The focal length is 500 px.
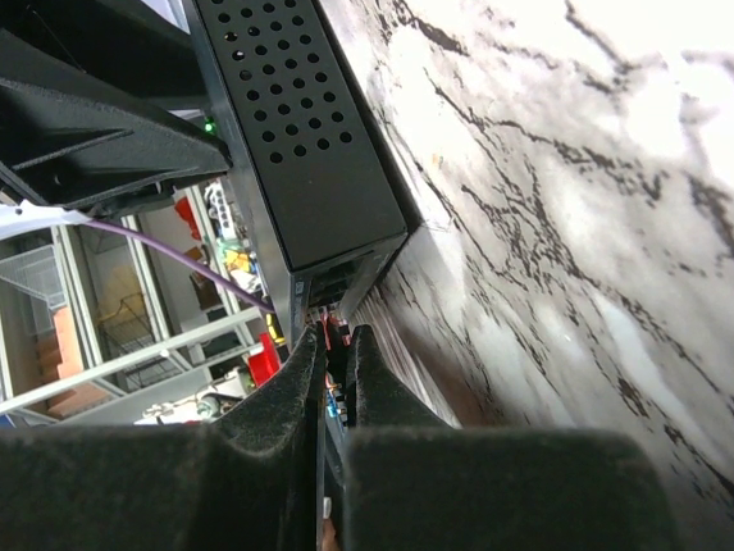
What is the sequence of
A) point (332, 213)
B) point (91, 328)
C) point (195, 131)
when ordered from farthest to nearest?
1. point (91, 328)
2. point (195, 131)
3. point (332, 213)

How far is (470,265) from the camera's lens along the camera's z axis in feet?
0.29

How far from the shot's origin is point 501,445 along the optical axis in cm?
3.2

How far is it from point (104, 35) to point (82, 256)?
2.54 meters

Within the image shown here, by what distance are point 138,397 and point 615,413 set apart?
2709 mm

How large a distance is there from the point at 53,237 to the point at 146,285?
1.733 ft

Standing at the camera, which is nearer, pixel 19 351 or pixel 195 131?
pixel 195 131

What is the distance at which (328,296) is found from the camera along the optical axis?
0.13 metres

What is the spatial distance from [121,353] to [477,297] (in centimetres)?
251.8

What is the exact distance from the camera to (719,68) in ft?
0.12

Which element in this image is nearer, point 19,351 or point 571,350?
point 571,350

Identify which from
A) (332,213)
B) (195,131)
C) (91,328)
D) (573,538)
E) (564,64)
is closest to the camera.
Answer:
(573,538)

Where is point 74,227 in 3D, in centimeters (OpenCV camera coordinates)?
(-144.0, -23.7, 244.7)

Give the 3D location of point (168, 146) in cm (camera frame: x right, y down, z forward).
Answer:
(-7.3, -4.7, 18.2)

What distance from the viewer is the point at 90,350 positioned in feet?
7.10

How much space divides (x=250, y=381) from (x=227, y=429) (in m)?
1.15

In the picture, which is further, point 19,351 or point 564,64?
point 19,351

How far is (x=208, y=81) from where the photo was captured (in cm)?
14.3

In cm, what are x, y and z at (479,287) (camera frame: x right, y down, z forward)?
(2.0, 0.2, 8.9)

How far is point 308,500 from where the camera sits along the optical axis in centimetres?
8.8

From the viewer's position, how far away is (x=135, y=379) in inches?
95.87

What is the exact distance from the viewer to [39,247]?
7.993 ft

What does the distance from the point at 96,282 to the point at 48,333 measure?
0.33 meters
